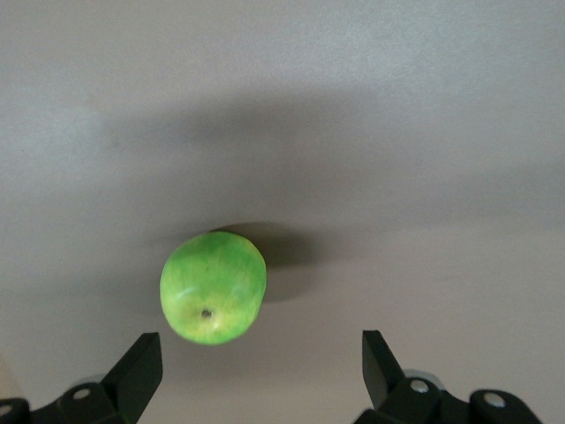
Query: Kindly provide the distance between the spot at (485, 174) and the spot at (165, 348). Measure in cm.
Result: 32.1 centimetres
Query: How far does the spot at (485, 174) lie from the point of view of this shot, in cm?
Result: 24.8 centimetres
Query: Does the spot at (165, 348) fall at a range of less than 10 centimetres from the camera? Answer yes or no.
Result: no
